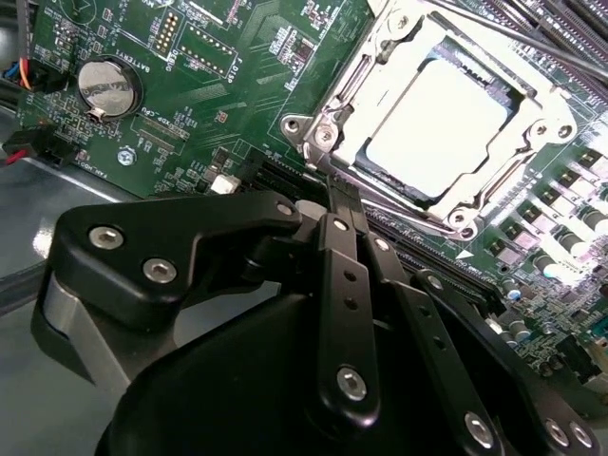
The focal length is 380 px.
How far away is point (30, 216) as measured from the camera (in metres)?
0.136

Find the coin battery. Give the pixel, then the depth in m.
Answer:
[107, 85], 0.136 m

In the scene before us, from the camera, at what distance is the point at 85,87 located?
13.7 centimetres

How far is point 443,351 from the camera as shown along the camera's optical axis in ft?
0.278

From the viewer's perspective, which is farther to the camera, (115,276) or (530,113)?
(530,113)

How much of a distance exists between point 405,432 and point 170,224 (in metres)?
0.065

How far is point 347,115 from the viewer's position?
5.58 inches

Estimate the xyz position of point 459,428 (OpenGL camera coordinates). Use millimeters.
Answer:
(27, -36, -65)

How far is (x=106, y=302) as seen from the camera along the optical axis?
6.9cm

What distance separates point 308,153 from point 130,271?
0.309ft

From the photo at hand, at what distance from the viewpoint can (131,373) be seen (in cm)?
6.4

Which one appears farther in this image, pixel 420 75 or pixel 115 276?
pixel 420 75

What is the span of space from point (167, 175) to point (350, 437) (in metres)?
0.130

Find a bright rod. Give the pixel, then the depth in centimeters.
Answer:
(412, 213), 16.5 centimeters

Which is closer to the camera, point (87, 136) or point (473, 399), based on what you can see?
point (473, 399)

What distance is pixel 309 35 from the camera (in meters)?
0.132

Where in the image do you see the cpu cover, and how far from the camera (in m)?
[375, 66], 0.132 m

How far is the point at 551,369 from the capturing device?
0.218 metres

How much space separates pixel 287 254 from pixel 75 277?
0.058 meters

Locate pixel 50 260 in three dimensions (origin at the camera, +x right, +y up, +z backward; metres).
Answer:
(-0.049, -0.007, -0.073)
